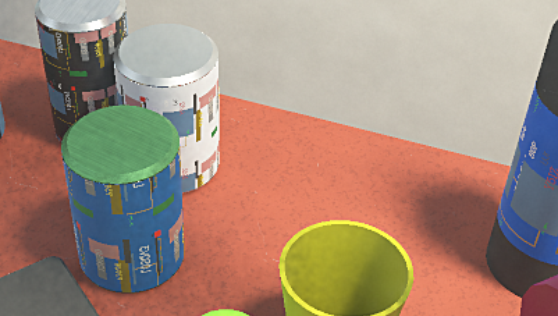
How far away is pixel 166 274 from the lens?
605mm

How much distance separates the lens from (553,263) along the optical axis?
0.59 m

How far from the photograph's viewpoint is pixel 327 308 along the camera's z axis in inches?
23.05

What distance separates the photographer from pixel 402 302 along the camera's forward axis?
50.4 cm

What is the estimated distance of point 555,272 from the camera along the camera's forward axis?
0.59m

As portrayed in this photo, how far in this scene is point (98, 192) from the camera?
1.769ft

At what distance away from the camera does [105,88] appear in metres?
0.67
